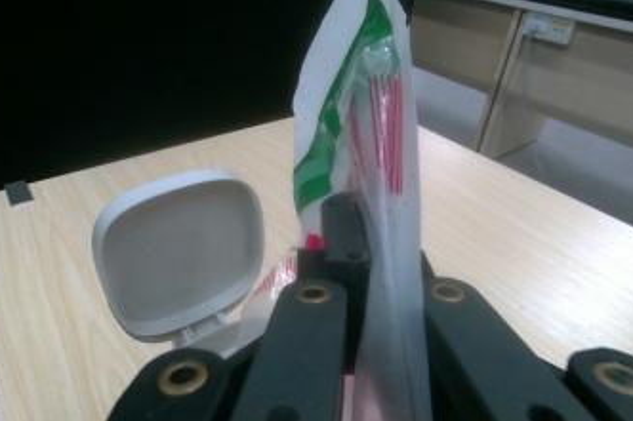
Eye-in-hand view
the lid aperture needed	0.075 m.
